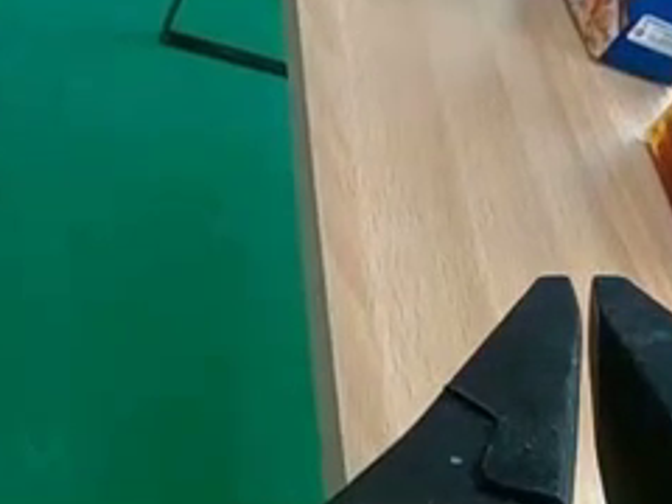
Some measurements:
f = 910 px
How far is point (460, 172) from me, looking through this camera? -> 0.267 m
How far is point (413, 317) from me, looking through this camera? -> 0.224 m
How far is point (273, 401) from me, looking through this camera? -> 0.371 m
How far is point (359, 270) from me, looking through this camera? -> 0.226 m
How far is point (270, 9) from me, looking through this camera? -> 0.529 m
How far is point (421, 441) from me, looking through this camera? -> 0.069 m
